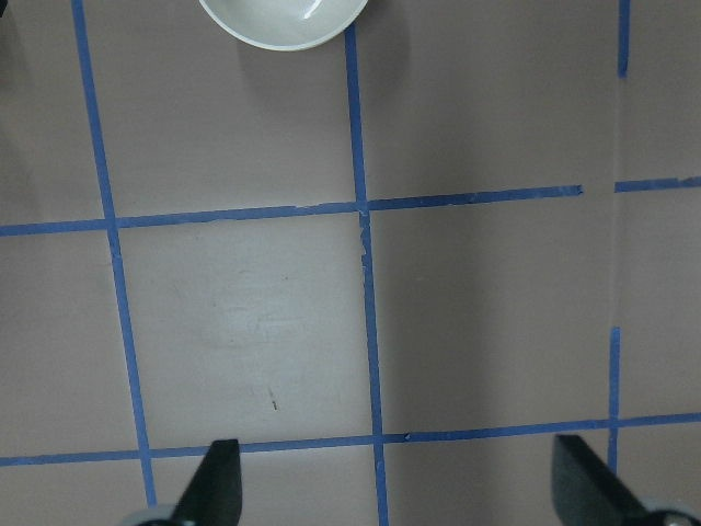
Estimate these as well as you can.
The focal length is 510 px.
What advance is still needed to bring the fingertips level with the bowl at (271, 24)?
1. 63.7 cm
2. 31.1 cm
2
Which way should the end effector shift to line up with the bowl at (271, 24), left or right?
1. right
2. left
2
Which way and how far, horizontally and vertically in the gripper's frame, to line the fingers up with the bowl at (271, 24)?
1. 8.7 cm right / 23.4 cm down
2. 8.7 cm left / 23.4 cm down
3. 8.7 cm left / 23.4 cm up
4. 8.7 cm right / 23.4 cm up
3
